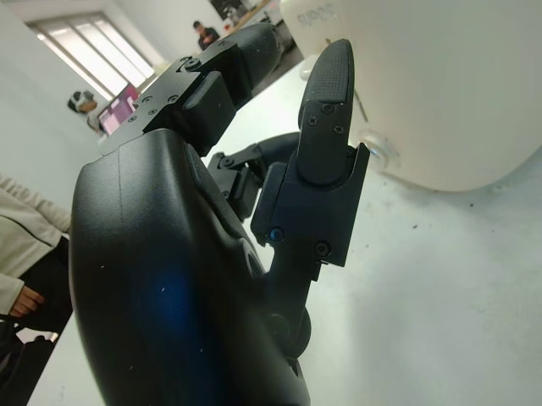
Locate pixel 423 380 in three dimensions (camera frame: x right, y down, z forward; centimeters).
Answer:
(7.7, 8.9, 12.0)

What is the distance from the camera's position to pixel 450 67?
0.374 feet

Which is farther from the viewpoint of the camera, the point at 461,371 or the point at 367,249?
the point at 367,249

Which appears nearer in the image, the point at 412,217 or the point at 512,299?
the point at 512,299

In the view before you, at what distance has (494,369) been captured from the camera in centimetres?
10.7

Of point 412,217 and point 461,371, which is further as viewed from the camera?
point 412,217

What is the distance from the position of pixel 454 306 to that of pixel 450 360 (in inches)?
1.05

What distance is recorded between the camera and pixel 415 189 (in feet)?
0.619

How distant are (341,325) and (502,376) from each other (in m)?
0.077

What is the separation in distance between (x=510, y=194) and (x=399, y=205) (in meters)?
0.062

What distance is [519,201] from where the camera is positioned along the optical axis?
0.470 ft

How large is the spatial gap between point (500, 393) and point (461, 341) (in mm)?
24

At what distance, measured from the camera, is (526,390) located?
0.096 m

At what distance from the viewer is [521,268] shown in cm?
12.4

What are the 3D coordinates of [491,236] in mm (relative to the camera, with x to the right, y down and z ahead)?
(129, 23, 141)

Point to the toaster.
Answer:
(440, 85)

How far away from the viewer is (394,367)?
13.0 cm

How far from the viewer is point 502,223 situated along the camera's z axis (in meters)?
0.142
